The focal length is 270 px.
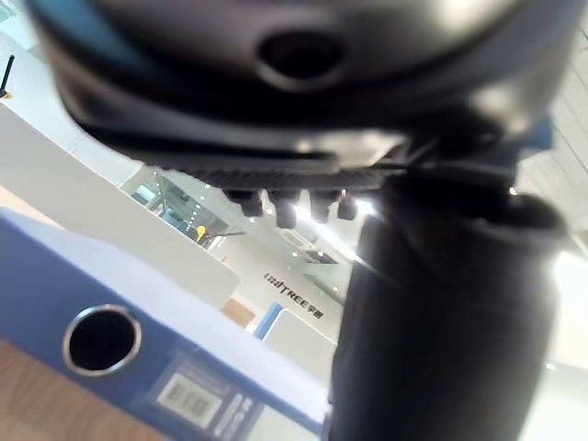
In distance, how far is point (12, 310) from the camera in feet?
0.438

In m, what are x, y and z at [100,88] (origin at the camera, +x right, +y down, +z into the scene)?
(-0.036, -0.026, 0.048)

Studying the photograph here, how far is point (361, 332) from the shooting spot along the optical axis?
0.069m

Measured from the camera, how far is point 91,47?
43mm

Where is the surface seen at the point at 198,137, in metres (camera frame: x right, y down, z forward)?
(-0.021, -0.020, 0.055)

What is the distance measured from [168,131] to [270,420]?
188 mm

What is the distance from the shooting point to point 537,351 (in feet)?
0.190

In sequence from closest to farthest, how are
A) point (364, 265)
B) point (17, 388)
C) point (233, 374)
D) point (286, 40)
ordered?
point (286, 40) < point (364, 265) < point (17, 388) < point (233, 374)

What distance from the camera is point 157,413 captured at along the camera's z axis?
0.502 feet

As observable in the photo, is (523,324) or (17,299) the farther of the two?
(17,299)

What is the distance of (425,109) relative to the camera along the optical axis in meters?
0.048

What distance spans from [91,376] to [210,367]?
0.073 metres

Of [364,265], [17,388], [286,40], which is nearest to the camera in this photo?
[286,40]

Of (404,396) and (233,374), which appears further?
(233,374)

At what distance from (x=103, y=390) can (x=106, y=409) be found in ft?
0.109

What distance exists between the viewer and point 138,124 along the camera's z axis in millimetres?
53

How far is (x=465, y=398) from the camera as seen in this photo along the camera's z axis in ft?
0.170

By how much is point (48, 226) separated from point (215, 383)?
0.157 meters

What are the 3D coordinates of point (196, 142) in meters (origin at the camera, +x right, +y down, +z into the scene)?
(-0.022, -0.019, 0.056)

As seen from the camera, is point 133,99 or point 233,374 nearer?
point 133,99

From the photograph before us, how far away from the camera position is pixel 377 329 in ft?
0.215

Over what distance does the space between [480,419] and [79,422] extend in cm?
16.9

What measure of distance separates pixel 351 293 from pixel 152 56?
0.204 feet
